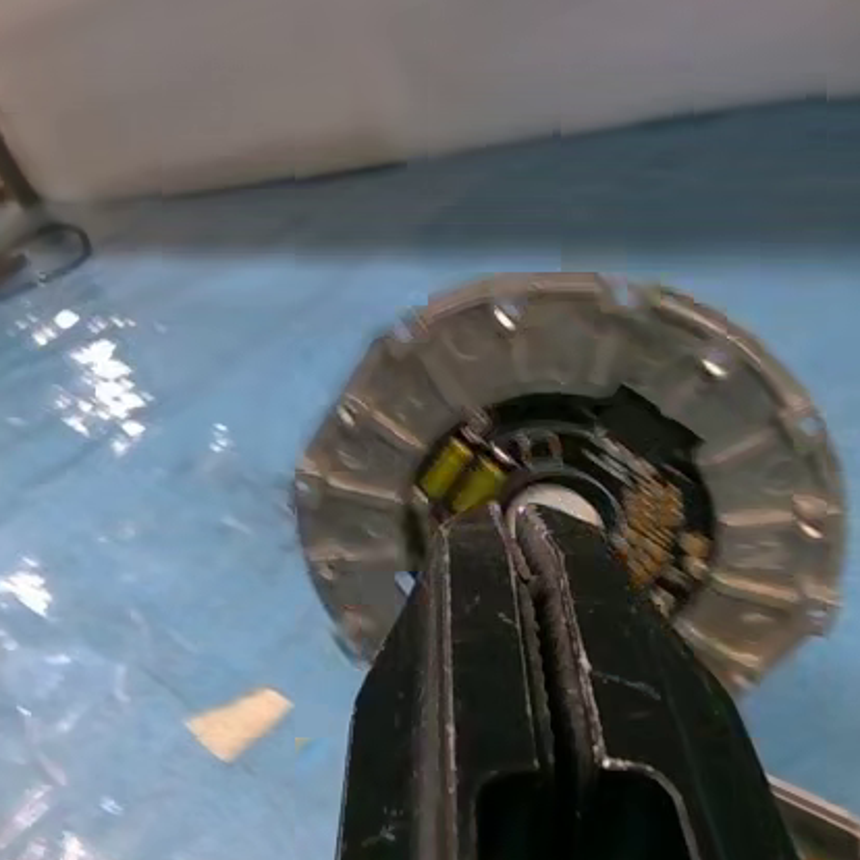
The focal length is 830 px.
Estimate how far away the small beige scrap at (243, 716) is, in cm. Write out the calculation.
True size ≈ 2.6 cm
Edge pixels: (204, 745), (278, 691)
Size in the image = sqrt((278 - 204)^2 + (745 - 691)^2) = 92 px
Distance = focal length * true size / size in the image = 830 * 2.6 / 92 = 23.5 cm
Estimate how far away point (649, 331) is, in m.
0.11
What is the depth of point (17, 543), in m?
0.40
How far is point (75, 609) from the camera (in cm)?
33.4
